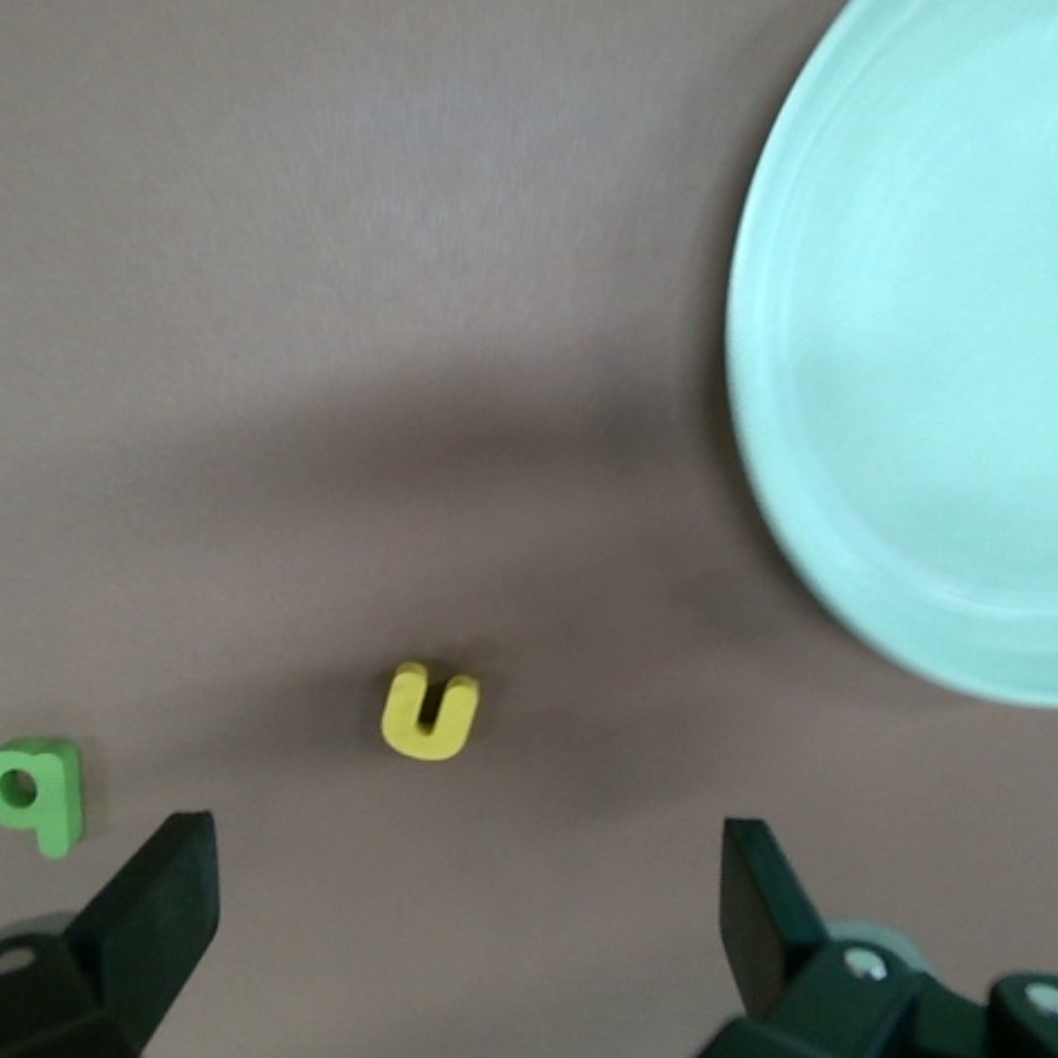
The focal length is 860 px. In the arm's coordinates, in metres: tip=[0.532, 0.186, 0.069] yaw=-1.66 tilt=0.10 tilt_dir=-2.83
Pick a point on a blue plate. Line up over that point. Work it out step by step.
Blue plate: pixel (985, 312)
Where the gripper would land: (481, 695)
Offset right in the picture ≈ 0.131 m
Offset up in the picture ≈ 0.100 m
Picture right, in the arm's axes = (cos(yaw), sin(yaw)) = (cos(-1.66), sin(-1.66)) = (-0.089, -0.996)
Picture up, in the arm's axes = (-sin(yaw), cos(yaw)) = (0.996, -0.089)
Move = offset right × picture right + offset up × picture up = 0.131 × (-0.089, -0.996) + 0.100 × (0.996, -0.089) = (0.088, -0.139) m
Target = tip + move = (0.532, 0.186) + (0.088, -0.139) = (0.620, 0.047) m
Length of the move = √(0.088² + (-0.139)²) = 0.165 m
Lined up already (within 0.02 m)? 0.165 ≥ 0.02, so no
